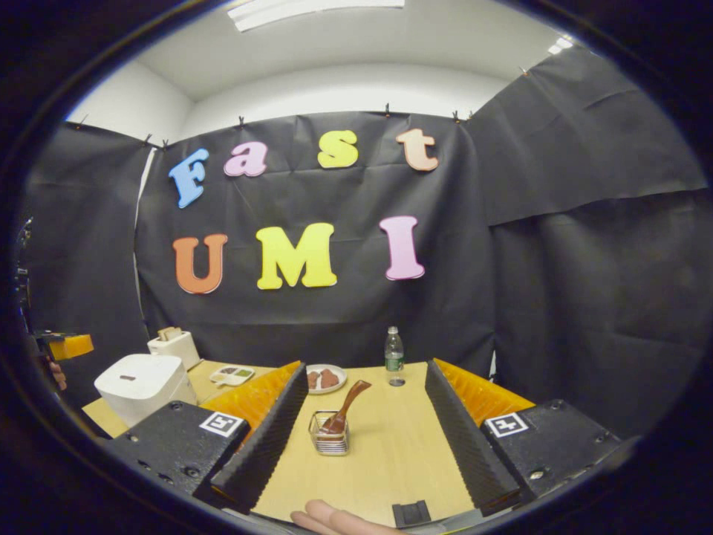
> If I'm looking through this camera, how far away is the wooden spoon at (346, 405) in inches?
Around 17.1 in.
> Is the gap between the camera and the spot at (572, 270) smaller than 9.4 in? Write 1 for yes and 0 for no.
0
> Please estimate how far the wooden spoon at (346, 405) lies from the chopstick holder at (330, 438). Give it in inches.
About 4.2 in.
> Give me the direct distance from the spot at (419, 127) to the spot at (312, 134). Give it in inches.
Approximately 23.2 in.
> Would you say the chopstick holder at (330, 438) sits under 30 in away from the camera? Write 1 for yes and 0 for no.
1
